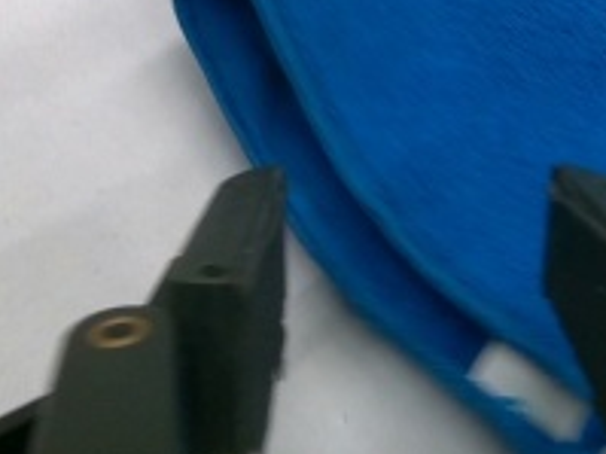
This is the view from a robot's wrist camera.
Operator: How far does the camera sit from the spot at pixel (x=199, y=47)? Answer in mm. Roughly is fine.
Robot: around 159 mm
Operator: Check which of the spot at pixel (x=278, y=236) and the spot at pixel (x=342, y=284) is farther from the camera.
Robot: the spot at pixel (x=342, y=284)
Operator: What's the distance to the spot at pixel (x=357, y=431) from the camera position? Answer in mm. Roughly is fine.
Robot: around 134 mm
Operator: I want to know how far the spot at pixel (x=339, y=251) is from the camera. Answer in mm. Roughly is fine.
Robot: around 133 mm
